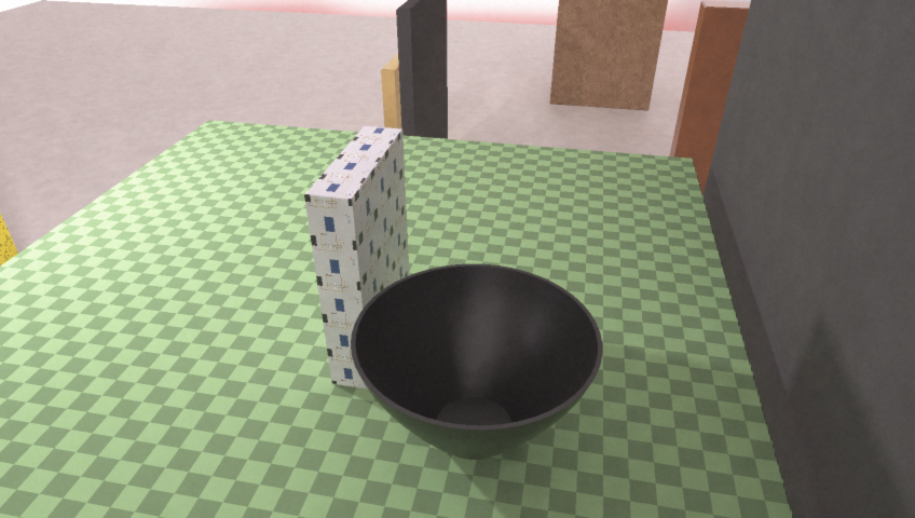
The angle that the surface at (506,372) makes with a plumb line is 35°.
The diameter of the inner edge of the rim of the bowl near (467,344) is 23.5 centimeters.
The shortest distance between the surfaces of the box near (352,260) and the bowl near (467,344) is 0.9 centimeters.
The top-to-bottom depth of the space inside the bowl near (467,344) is 13.1 centimeters.
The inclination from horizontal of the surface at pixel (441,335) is 59°.
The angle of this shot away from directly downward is 57°.
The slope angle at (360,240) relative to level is 89°.
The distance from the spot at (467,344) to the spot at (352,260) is 17.7 centimeters.
